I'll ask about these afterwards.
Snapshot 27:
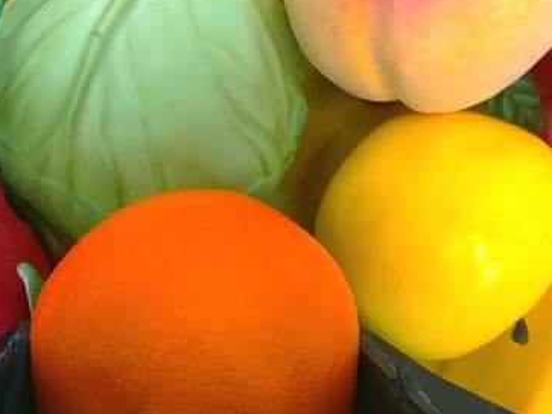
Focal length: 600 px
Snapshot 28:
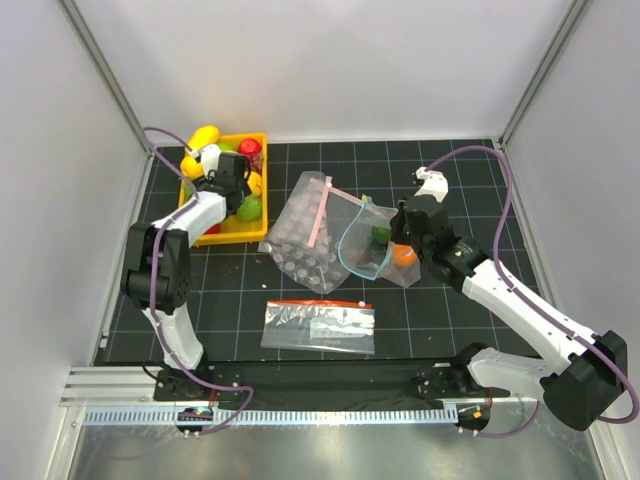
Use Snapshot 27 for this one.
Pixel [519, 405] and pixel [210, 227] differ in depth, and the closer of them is pixel [210, 227].
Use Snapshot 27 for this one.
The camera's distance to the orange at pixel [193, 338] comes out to 10.7 cm.
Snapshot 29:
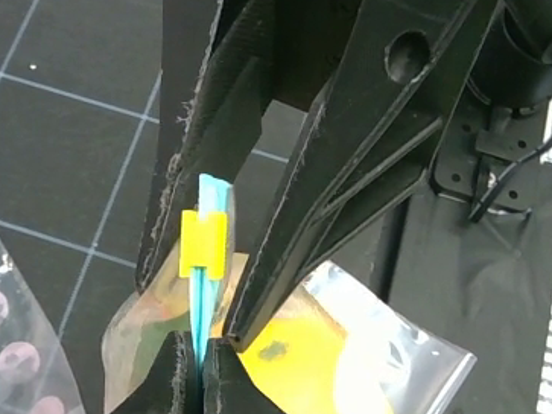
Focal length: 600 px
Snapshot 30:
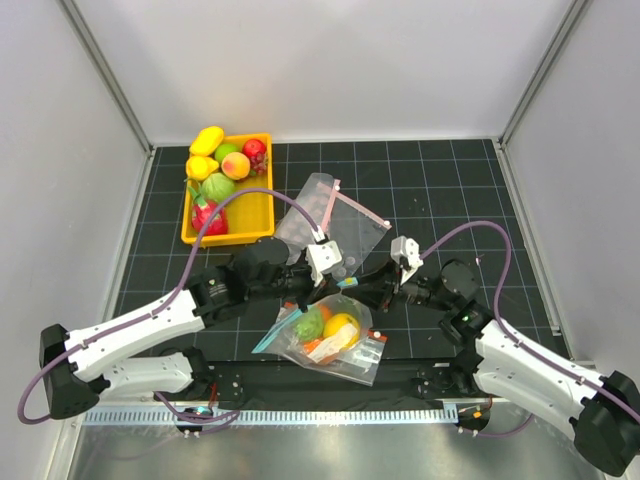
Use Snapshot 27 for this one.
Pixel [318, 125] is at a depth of 23.6 cm.
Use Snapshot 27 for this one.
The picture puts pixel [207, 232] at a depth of 11.8 cm.
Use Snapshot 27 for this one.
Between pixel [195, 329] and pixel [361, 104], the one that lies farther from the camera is pixel [361, 104].
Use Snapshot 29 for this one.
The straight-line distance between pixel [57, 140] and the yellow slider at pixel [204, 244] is 31.1 cm.
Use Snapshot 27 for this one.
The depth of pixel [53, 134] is 14.9 cm.
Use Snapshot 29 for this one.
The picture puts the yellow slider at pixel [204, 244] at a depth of 13.0 cm.
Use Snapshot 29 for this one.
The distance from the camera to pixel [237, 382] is 10.2 cm.
